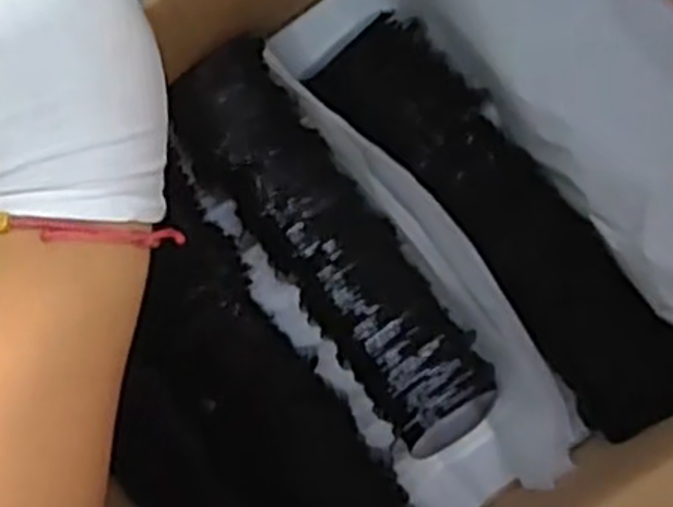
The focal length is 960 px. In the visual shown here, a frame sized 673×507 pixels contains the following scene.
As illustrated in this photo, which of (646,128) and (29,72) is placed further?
(646,128)

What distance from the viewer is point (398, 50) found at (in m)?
0.479

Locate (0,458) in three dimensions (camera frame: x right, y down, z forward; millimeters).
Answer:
(-104, 64, 295)

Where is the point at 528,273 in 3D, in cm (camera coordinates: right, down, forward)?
(9.7, 1.0, 49.9)

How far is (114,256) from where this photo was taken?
319mm

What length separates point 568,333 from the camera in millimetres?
496

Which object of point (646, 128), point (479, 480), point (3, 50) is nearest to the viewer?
point (3, 50)

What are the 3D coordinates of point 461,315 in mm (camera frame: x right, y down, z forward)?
(64, 31, 496)

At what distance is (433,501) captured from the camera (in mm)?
517

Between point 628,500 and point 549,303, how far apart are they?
0.118 meters

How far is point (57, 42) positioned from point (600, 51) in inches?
10.54

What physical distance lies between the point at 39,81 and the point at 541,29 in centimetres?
25.5

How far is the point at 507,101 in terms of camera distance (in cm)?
48.3

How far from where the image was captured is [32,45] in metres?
0.296

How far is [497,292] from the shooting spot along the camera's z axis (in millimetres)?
473

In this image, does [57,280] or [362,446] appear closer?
[57,280]

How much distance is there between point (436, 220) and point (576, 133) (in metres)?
0.078

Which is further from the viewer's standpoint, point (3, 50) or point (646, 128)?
point (646, 128)

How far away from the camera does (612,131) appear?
0.464 metres

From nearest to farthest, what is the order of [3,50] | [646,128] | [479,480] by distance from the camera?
[3,50] → [646,128] → [479,480]

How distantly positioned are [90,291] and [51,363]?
0.087 feet

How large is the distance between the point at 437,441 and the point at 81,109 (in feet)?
0.972

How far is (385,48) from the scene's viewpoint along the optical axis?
0.479 meters
